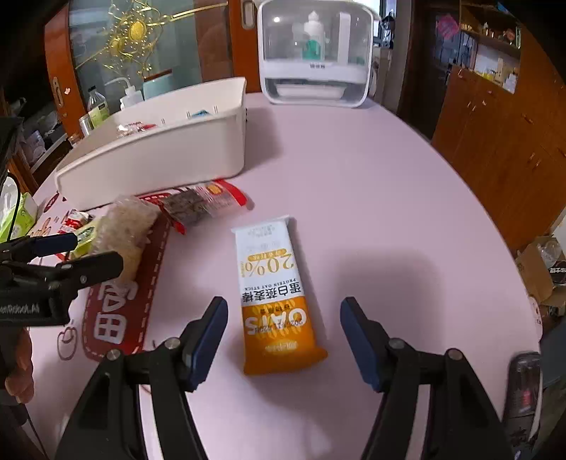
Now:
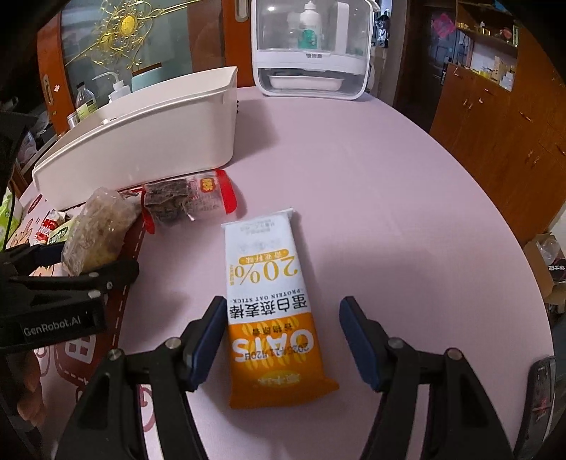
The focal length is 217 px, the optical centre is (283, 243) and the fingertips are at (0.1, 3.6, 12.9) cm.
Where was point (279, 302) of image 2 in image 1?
[279, 289]
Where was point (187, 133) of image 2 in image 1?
[204, 148]
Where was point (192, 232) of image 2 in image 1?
[210, 232]
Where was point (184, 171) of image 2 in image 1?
[200, 179]
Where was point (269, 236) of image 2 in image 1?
[271, 239]
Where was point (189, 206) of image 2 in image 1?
[207, 208]
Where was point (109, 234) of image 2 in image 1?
[135, 233]
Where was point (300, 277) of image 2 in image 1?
[295, 269]
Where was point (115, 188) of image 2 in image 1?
[134, 193]
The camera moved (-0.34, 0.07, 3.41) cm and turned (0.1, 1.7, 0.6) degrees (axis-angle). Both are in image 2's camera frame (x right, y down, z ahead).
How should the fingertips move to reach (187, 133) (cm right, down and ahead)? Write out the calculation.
Match in image 1: (204, 148)
Lens distortion: too large to triangulate
Depth ~ 16.6 cm
Right of the camera ~ -8.8 cm
Down from the camera ~ -10.1 cm
Offset = (right, down, depth) - fingertips = (-8.8, -10.1, 16.6) - (0.1, 3.6, 12.9) = (-8.9, -13.7, 3.7) cm
Is that point where the fingertips would close? no
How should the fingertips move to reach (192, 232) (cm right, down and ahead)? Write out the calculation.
Match in image 1: (210, 232)
Lens distortion: too large to triangulate
Depth ~ 16.0 cm
Right of the camera ~ -7.2 cm
Down from the camera ~ -0.9 cm
Offset = (right, down, depth) - fingertips = (-7.2, -0.9, 16.0) - (0.1, 3.6, 12.9) = (-7.3, -4.5, 3.1) cm
Is that point where the fingertips would close? no
